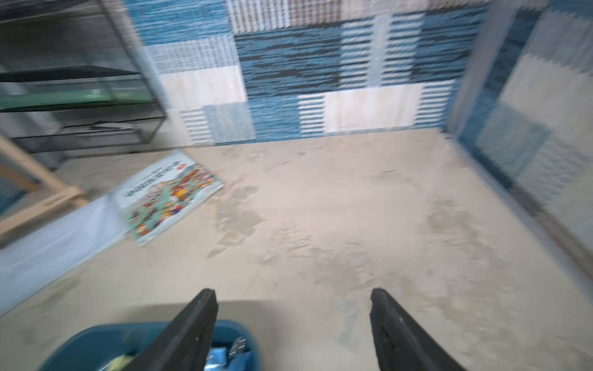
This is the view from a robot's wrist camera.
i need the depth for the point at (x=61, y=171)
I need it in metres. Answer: 0.632 metres.
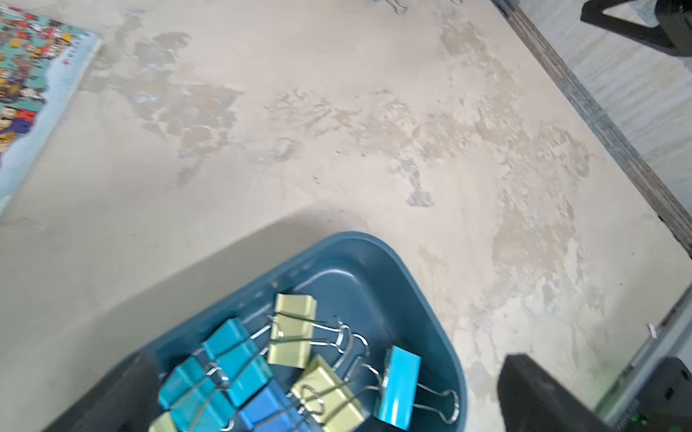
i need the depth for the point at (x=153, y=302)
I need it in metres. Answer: 0.293 metres.
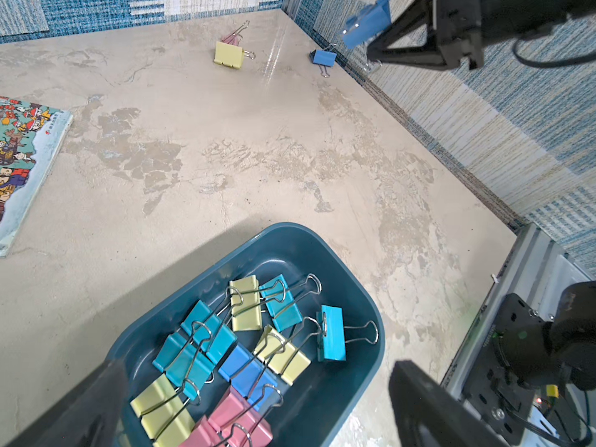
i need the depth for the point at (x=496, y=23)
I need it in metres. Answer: 0.247 metres.
